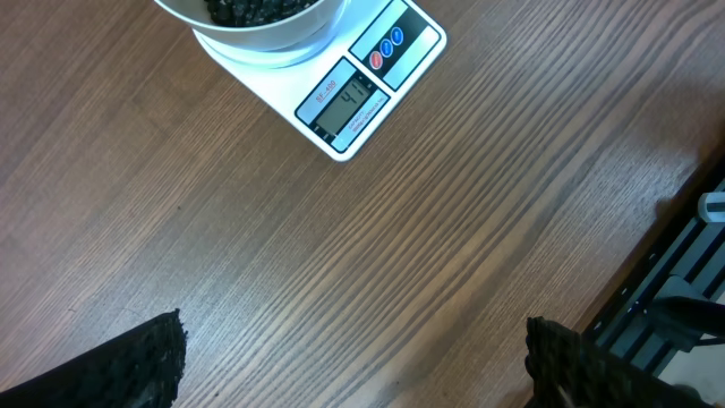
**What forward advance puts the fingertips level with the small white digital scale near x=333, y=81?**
26.1cm

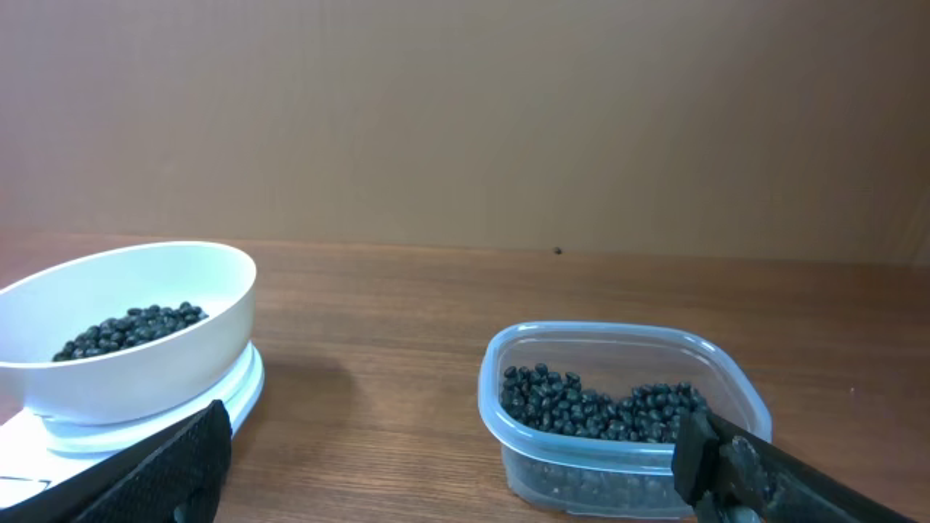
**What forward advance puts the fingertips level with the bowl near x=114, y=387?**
13.7cm

